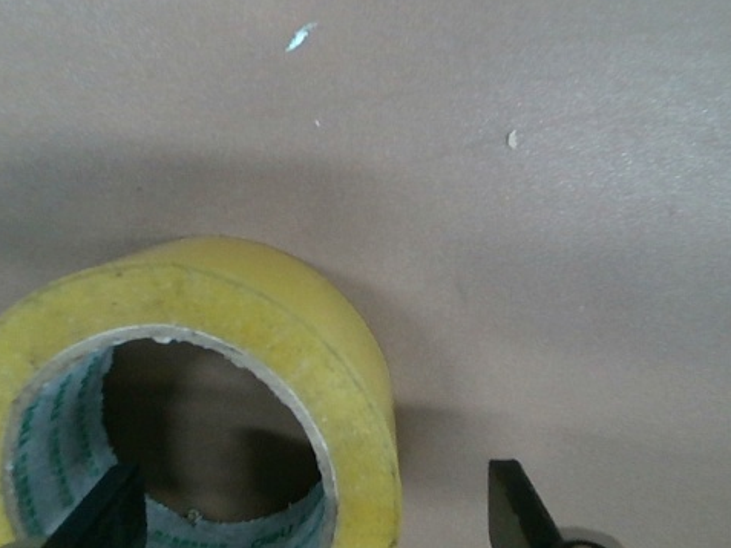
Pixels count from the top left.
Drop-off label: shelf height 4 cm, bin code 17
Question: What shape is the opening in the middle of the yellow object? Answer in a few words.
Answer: Round, like a circle

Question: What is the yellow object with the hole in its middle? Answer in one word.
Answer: Tape

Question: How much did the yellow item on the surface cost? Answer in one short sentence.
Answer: The photo can't show what it cost.

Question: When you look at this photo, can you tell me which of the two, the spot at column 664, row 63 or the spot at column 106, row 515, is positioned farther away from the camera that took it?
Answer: That would be the spot at column 664, row 63.

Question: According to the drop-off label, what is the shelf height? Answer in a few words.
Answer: 4 cm

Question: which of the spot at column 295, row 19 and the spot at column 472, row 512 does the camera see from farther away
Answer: The farther one is the spot at column 472, row 512.

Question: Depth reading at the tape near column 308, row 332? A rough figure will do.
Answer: Depth: 13 cm.

